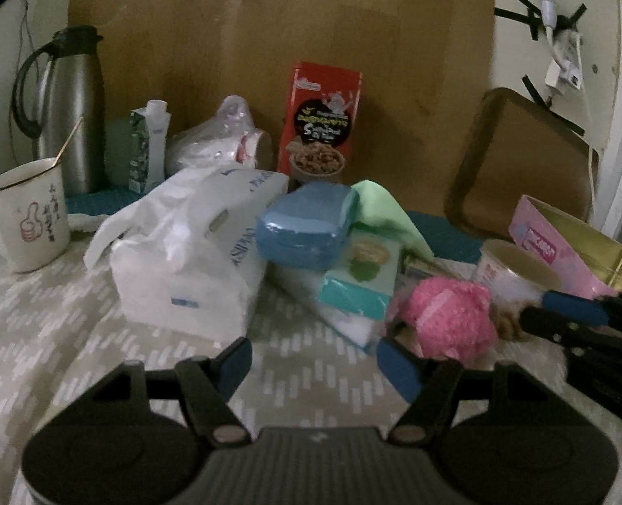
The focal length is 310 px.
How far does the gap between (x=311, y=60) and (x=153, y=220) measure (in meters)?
0.356

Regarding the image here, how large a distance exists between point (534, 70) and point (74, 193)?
0.760 m

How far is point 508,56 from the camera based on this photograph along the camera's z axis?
1.161 ft

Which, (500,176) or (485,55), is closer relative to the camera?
(485,55)

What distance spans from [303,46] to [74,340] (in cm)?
43.4

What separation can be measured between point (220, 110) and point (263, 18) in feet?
0.509

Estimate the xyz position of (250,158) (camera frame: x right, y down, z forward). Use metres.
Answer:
(-0.073, -0.114, 0.352)

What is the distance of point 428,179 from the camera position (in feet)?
1.522

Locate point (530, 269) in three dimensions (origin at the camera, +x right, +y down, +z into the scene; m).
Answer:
(0.179, 0.011, 0.201)

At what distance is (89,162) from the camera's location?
327 millimetres

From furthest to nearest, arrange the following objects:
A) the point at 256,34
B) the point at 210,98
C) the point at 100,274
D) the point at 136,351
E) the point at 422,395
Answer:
the point at 210,98, the point at 256,34, the point at 100,274, the point at 136,351, the point at 422,395

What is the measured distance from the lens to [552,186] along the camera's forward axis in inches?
16.90

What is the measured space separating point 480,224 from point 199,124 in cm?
47.3

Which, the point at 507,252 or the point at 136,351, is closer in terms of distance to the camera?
the point at 136,351

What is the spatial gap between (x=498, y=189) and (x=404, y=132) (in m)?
0.198

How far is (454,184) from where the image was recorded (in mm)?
466

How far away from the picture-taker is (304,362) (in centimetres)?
15.9

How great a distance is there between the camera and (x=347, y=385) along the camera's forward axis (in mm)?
149

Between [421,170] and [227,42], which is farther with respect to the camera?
[421,170]

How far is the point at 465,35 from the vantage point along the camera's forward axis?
13.33 inches

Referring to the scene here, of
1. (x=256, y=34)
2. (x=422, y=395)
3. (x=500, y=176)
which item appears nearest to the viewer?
(x=422, y=395)

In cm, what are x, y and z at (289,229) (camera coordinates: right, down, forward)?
(-1.2, -1.2, 16.5)

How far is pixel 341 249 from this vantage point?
19.2 centimetres
